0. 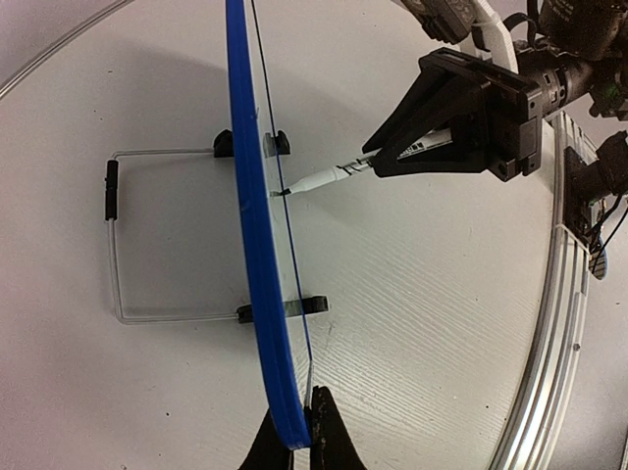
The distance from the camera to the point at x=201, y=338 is 249 mm.
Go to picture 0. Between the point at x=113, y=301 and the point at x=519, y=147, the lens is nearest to the point at x=519, y=147.
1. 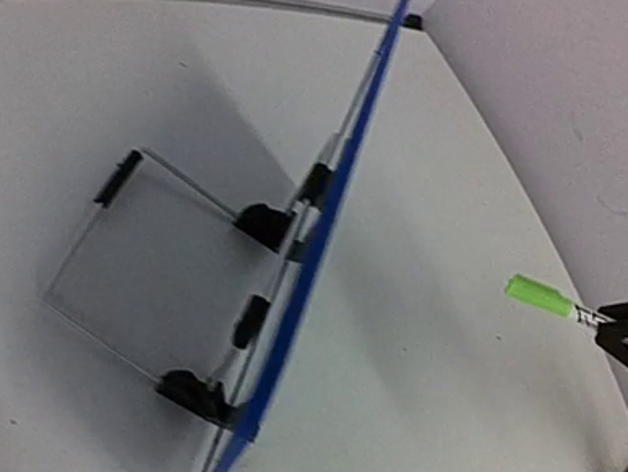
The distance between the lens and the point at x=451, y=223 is 613 mm.
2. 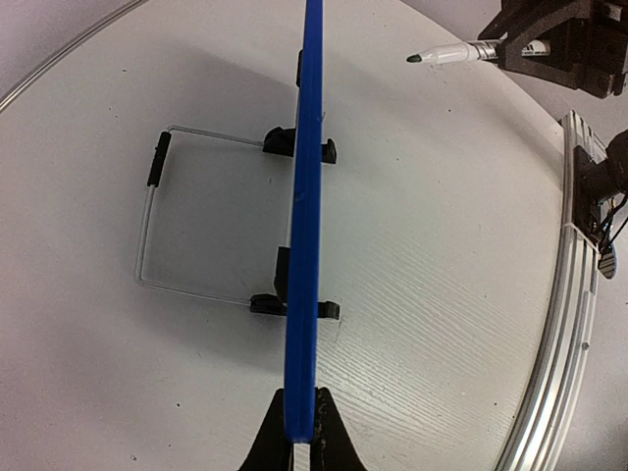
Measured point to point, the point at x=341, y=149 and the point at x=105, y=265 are 262 mm apart.
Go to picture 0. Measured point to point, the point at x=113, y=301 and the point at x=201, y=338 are 80 mm apart.
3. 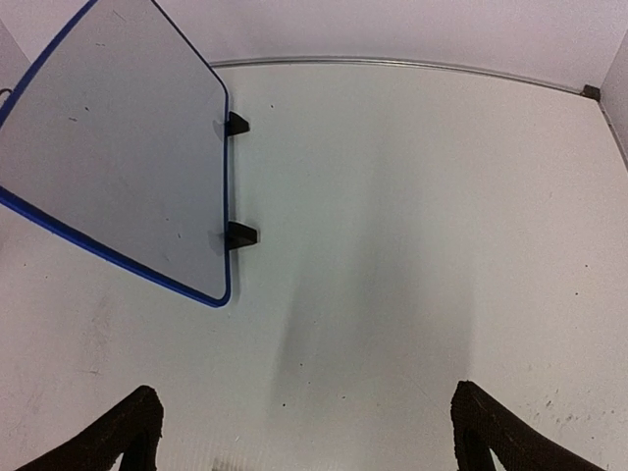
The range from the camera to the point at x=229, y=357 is 263 mm.
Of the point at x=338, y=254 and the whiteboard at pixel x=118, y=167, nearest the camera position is the whiteboard at pixel x=118, y=167.
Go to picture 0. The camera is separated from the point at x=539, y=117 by 155 mm.
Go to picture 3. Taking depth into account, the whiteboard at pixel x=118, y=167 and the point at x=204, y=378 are 179 mm apart.
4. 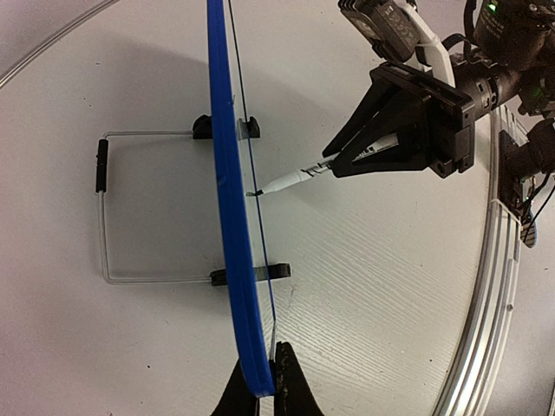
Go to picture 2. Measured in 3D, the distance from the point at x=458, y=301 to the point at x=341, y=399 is 157 mm.
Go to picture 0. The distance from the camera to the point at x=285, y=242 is 295 mm.
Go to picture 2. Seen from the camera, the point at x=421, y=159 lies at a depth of 375 mm.
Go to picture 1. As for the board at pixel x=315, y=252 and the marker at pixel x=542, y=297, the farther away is the marker.
